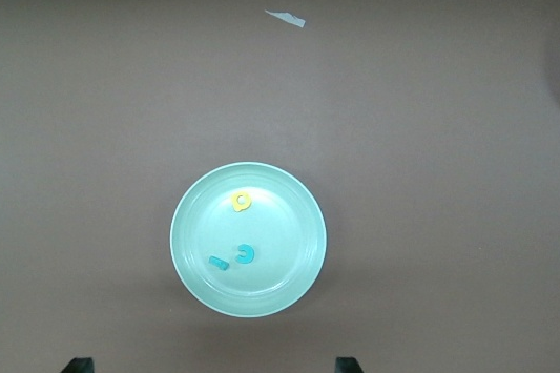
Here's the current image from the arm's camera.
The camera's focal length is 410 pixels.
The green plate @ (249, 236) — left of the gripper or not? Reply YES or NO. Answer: NO
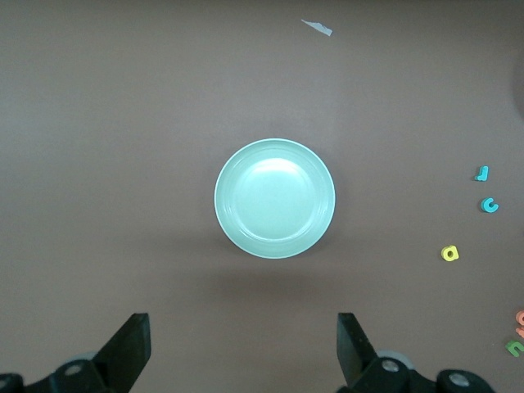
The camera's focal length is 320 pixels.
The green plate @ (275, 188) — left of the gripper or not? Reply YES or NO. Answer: NO
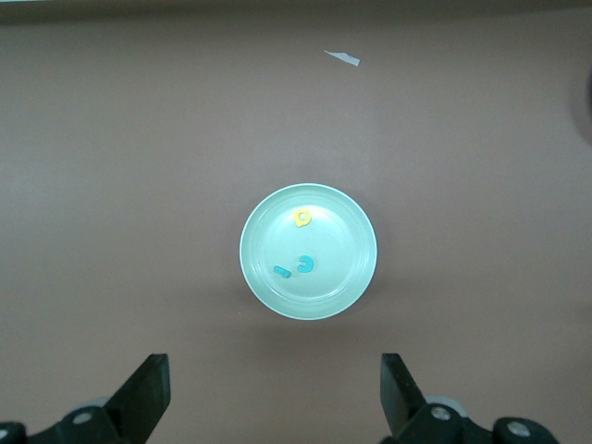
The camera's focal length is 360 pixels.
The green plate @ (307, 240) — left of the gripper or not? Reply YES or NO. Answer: NO
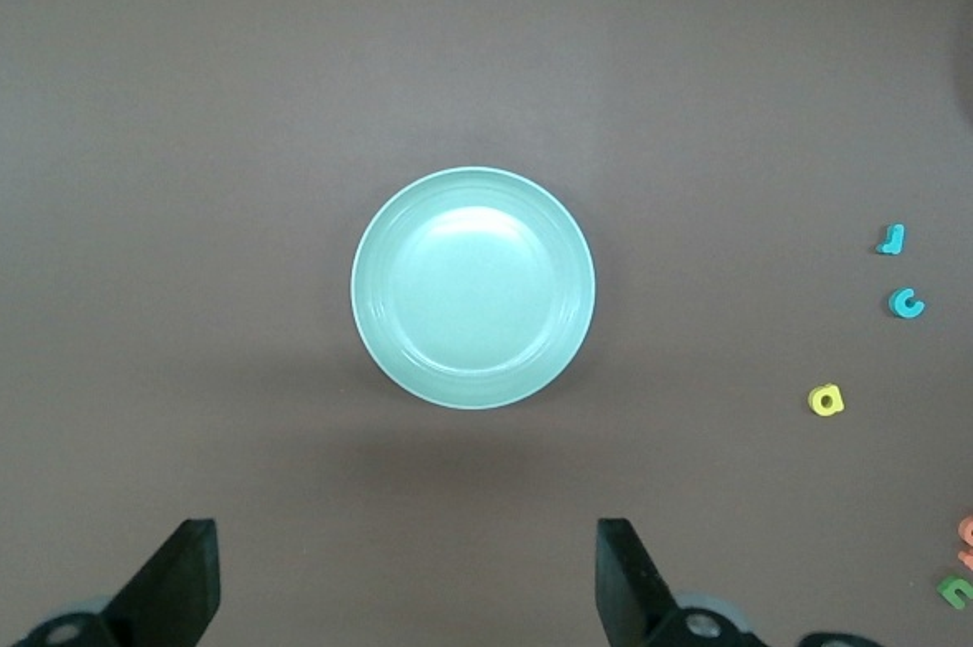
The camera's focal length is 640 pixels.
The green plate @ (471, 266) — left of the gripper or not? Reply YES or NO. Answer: NO
